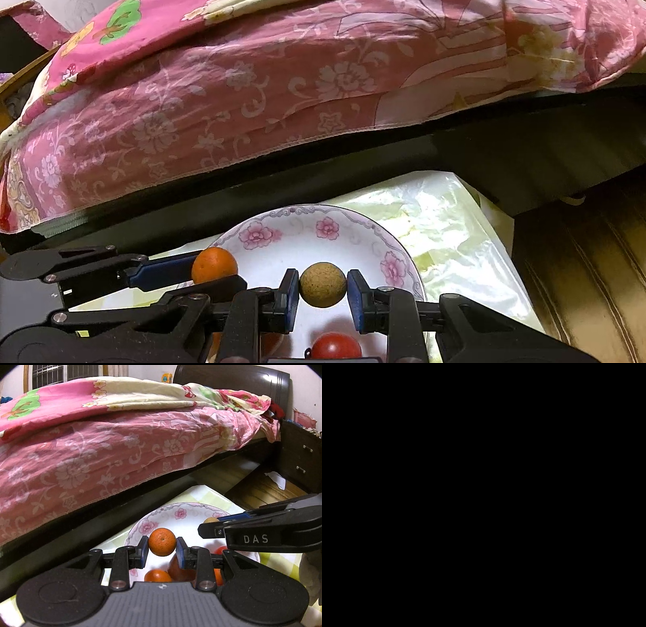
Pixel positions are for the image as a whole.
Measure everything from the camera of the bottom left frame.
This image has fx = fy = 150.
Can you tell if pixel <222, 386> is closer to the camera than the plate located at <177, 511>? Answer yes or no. No
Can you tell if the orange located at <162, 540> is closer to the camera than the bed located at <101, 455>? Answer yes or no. Yes
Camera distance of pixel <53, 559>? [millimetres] I'd estimate 166 millimetres.
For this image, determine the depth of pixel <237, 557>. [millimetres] It's about 86 millimetres away.
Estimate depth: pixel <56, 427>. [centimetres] 14.1 centimetres.
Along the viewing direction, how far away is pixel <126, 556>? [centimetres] Roughly 9.4 centimetres from the viewpoint.
